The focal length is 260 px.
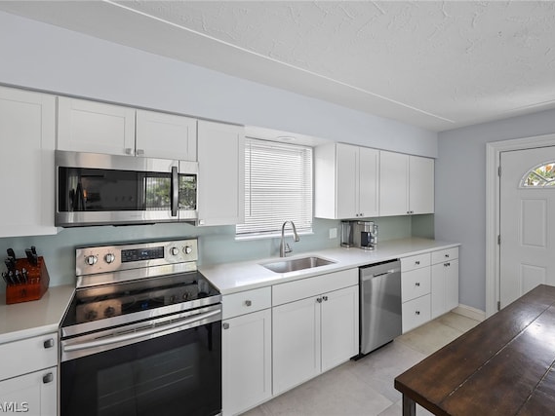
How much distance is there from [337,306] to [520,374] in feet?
4.21

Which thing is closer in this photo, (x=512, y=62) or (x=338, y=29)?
(x=338, y=29)

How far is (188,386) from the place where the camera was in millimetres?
1548

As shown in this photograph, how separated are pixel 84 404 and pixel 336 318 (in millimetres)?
1799

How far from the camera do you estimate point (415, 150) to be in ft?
11.4

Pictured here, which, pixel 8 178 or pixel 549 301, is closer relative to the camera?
pixel 8 178

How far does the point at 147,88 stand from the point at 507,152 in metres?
3.89

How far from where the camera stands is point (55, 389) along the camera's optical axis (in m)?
1.22

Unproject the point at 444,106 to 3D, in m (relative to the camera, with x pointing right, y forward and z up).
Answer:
(1.75, 2.77, 1.07)

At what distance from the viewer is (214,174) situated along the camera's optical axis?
6.49ft

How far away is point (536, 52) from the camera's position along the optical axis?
176 cm

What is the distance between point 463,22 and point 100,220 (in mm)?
2354

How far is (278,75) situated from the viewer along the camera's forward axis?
2.04 metres

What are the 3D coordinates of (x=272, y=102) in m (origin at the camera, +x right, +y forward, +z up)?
(-0.05, 2.24, 0.91)

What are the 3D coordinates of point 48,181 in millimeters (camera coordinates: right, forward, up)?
(-1289, 1418, 148)

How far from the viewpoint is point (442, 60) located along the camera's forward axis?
187 cm

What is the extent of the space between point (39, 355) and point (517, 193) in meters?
4.43

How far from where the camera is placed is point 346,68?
1.94 meters

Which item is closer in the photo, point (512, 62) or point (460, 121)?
point (512, 62)

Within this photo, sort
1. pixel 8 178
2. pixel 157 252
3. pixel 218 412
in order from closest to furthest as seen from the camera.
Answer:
pixel 8 178
pixel 218 412
pixel 157 252

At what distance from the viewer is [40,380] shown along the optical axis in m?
1.18

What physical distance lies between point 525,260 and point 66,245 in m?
4.49

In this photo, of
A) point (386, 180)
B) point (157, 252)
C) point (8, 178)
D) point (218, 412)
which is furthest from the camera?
point (386, 180)
